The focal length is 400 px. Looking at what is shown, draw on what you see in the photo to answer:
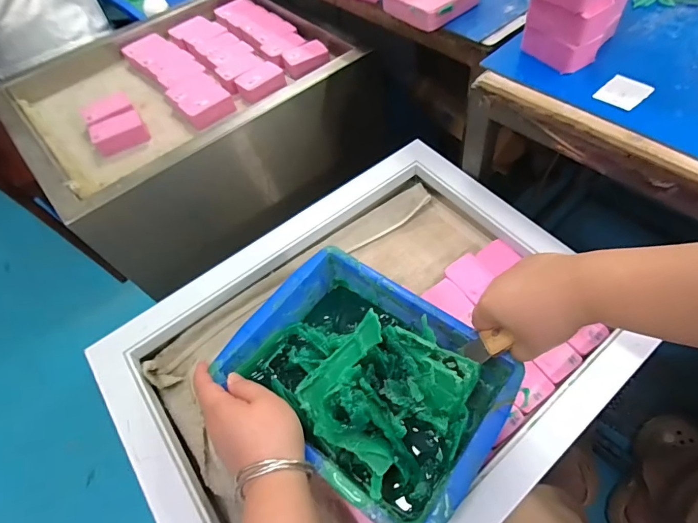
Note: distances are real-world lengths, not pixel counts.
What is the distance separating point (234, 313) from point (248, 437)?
0.744 feet

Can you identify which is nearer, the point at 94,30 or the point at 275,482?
the point at 275,482

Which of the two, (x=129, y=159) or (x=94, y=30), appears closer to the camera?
(x=129, y=159)

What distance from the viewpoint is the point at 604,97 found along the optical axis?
1.234 feet

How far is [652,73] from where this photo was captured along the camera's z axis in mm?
391

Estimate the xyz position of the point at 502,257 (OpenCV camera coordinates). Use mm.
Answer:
(193, -5, 488)

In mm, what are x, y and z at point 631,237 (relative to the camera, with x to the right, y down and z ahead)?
(767, -64, 1024)

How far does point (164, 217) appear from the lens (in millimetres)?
636

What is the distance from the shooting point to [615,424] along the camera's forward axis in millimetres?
894

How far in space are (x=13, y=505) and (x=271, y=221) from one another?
1030 mm

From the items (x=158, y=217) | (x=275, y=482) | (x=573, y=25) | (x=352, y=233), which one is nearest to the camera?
(x=275, y=482)

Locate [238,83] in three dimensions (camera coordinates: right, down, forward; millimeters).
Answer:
(-173, -285, 661)

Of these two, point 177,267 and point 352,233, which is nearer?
point 352,233

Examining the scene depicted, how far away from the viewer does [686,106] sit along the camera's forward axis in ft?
1.166

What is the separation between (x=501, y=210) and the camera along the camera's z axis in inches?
19.95

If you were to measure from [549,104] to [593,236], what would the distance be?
88.8 cm

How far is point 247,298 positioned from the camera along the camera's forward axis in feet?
1.731

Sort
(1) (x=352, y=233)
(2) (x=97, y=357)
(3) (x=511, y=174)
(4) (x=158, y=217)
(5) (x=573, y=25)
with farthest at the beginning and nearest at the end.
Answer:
(3) (x=511, y=174)
(4) (x=158, y=217)
(1) (x=352, y=233)
(2) (x=97, y=357)
(5) (x=573, y=25)

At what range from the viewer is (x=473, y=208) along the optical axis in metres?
0.521

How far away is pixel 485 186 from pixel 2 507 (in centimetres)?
135.6

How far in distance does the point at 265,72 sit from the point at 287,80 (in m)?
0.041

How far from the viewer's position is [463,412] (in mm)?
333

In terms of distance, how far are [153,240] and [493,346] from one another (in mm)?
521
